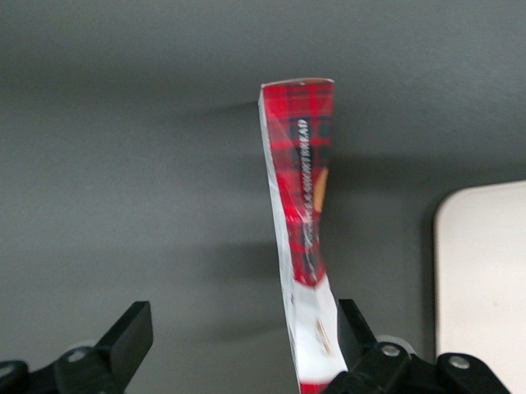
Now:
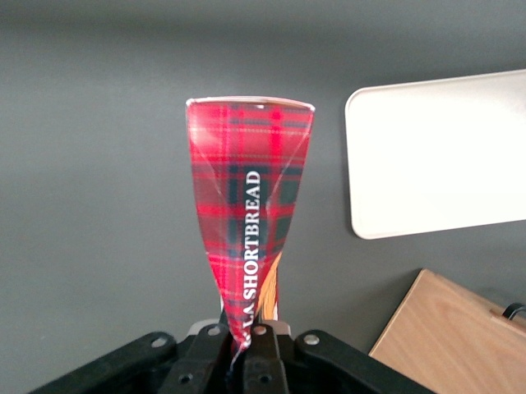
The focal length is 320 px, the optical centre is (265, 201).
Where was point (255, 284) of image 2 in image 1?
moved
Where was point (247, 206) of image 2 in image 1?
moved
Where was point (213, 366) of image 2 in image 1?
on the gripper
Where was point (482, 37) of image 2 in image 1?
out of view
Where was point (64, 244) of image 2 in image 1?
out of view
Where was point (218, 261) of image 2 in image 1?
moved
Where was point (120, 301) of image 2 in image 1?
out of view
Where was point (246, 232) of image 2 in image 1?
moved
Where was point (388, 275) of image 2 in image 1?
out of view
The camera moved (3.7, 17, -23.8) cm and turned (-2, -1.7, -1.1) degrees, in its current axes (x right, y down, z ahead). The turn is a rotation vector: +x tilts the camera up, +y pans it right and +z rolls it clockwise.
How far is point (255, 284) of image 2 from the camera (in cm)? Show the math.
In image 1: it moved, so can't triangulate
Depth ≈ 11.0 cm
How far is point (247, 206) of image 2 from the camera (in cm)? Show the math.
In image 1: it moved, so can't triangulate
Depth ≈ 10.4 cm
